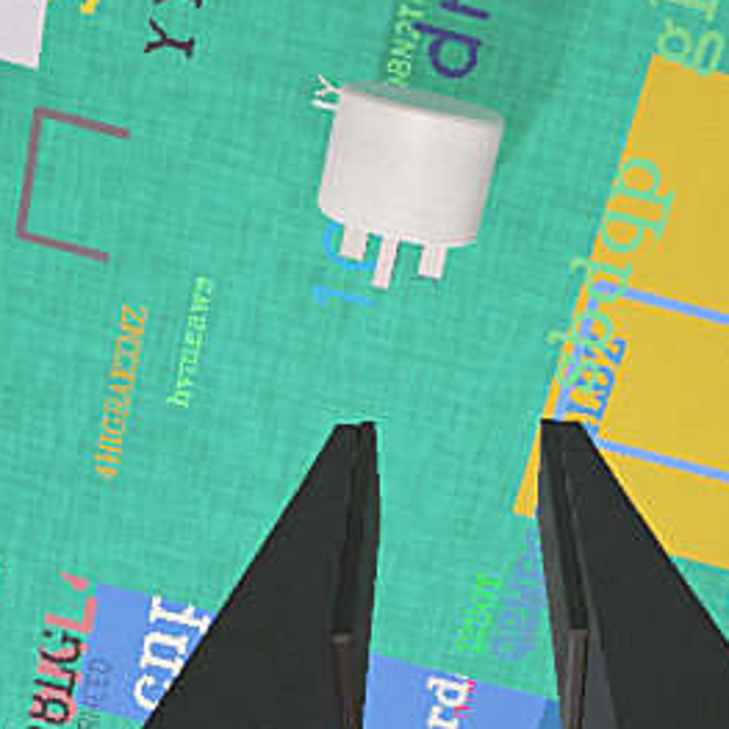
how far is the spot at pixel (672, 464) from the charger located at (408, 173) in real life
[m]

approximately 0.128 m

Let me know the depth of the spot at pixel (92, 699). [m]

approximately 0.339 m

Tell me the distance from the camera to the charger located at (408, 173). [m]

approximately 0.213 m

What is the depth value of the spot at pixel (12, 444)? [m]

approximately 0.308 m

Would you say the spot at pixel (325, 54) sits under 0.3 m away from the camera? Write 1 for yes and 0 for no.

1

